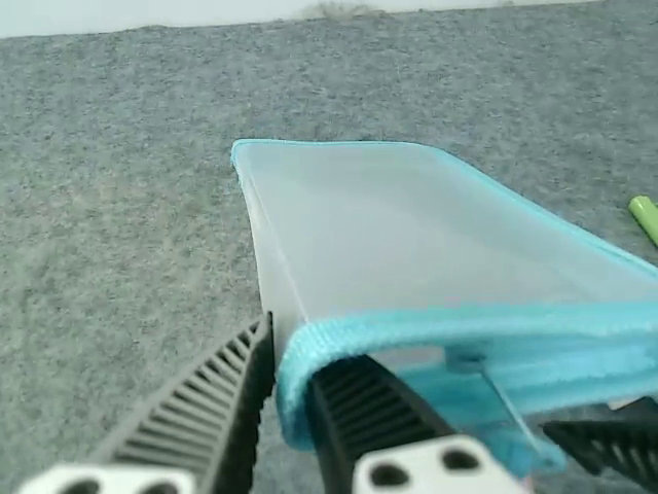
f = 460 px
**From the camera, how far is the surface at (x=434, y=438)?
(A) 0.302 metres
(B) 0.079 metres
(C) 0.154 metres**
B

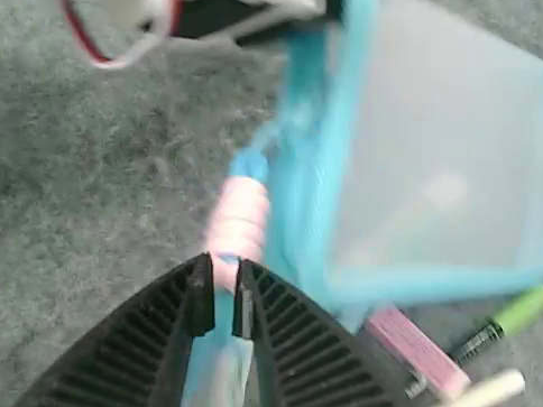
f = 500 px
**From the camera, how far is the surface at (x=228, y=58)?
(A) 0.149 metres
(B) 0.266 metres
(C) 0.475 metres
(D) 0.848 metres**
B

